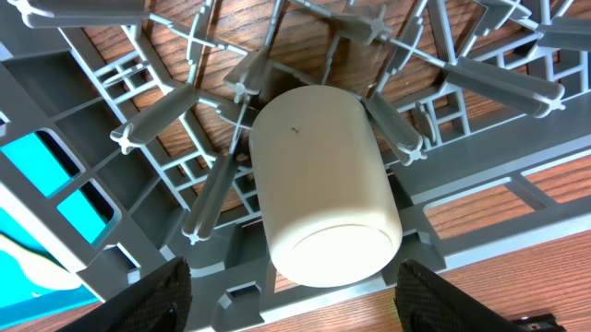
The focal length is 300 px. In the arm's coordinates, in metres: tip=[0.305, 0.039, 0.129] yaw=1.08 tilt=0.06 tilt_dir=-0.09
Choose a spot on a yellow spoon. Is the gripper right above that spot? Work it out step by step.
Yellow spoon: at (43, 272)
Going straight down, the gripper lands at: (291, 218)
Gap right in the picture ≈ -0.226 m
Gap up in the picture ≈ -0.138 m
Picture right, in the arm's axes = (cos(yaw), sin(yaw)) = (cos(1.08), sin(1.08)) = (0.471, 0.882)
Picture up, in the arm's axes = (-sin(yaw), cos(yaw)) = (-0.882, 0.471)
Move = gap right × picture right + gap up × picture up = -0.226 × (0.471, 0.882) + (-0.138) × (-0.882, 0.471) = (0.015, -0.264) m
Target = tip + move = (0.305, 0.039) + (0.015, -0.264) = (0.320, -0.225) m
Distance to move = √(0.015² + (-0.264)²) = 0.264 m
Lined up (within 0.02 m)? 0.264 ≥ 0.02, so no
